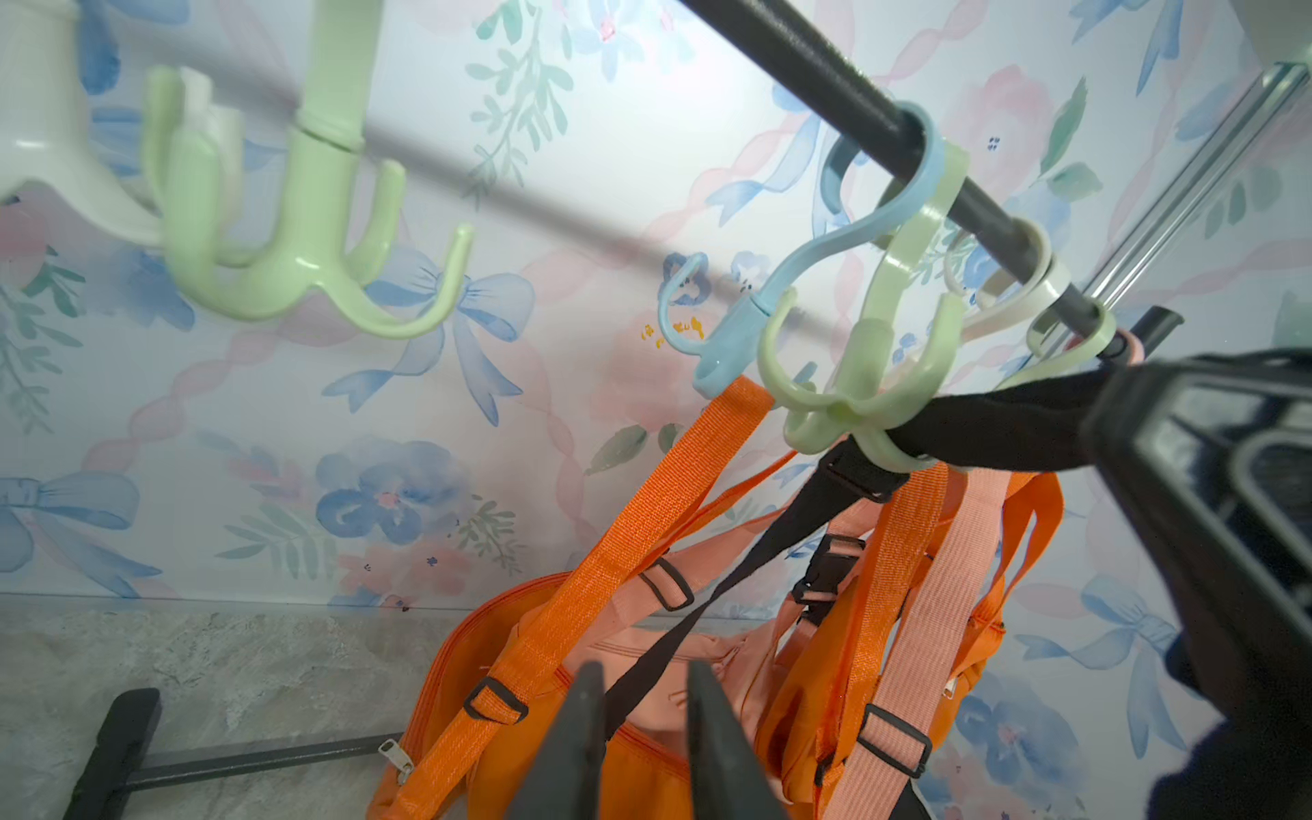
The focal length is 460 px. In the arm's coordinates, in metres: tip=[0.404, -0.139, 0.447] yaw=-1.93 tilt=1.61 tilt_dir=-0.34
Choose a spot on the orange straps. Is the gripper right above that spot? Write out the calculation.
Orange straps: pixel (639, 511)
Where the gripper would land: below the image
Error right in the image ≈ 0.018 m
Error up in the image ≈ 0.126 m
Image right, in the arm's axes = (cos(yaw), sin(yaw)) = (cos(-1.93), sin(-1.93)) = (-0.352, -0.936)
Image up, in the arm's axes = (-sin(yaw), cos(yaw)) = (0.936, -0.352)
Move = error right × image right + error up × image up = 0.018 × (-0.352, -0.936) + 0.126 × (0.936, -0.352) = (0.112, -0.061) m
Target = tip + move = (0.404, -0.139) + (0.112, -0.061) = (0.516, -0.200) m
Length of the move = √(0.112² + (-0.061)²) = 0.128 m
Lined up (within 0.02 m)? 0.128 ≥ 0.02, so no
